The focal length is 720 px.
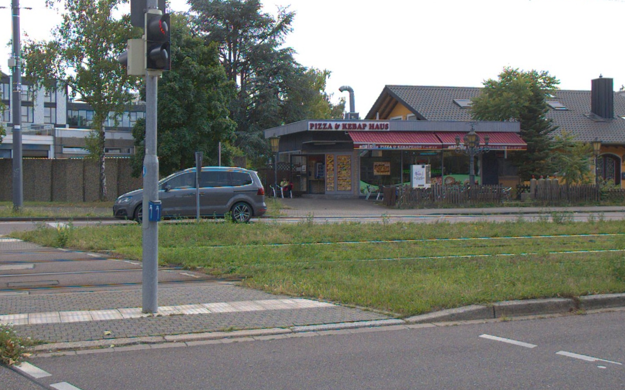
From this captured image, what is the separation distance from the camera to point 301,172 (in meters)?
40.1

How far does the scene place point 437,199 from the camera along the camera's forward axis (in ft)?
112

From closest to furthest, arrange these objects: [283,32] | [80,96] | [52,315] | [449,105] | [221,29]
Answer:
[52,315], [80,96], [449,105], [221,29], [283,32]

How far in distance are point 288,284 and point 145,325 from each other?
8.14 ft

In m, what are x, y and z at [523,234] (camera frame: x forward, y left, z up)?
(17.73, -5.10, -0.91)

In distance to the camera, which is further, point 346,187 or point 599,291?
point 346,187

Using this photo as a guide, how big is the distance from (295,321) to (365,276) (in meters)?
2.37

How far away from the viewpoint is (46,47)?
109ft

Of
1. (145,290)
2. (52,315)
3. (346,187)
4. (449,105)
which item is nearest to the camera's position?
(52,315)

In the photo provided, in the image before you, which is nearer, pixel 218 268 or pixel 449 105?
pixel 218 268

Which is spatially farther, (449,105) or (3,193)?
(449,105)

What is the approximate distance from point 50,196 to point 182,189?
67.2ft

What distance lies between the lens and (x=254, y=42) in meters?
66.6

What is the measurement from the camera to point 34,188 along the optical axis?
39786mm

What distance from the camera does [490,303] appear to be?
757 cm

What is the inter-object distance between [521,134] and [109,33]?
893 inches

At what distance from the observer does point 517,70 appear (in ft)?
134

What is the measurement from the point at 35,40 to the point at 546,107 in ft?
92.9

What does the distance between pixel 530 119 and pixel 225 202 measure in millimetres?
23207

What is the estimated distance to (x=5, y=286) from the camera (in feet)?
30.5

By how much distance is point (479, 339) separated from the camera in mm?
6535

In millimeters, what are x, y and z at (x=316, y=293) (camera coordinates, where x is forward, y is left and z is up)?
(8511, -46, -1110)

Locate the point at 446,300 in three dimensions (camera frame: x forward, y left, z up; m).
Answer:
(7.77, -1.42, -1.07)
